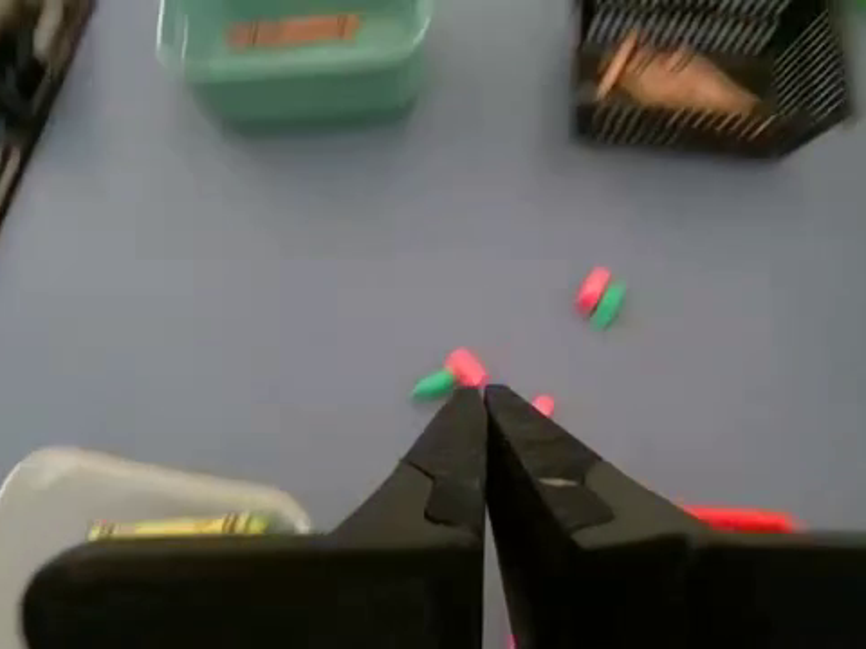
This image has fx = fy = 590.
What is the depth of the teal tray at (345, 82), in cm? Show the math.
Actual span: about 14.1 cm
Edge pixels: (165, 64), (423, 64)
Span in the image = 423 - 165 = 258 px
Distance = focal length * actual span / span in the image = 590 * 14.1 / 258 = 32.2 cm
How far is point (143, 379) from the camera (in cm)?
31.4
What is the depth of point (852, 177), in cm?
35.3
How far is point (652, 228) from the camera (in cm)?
34.3
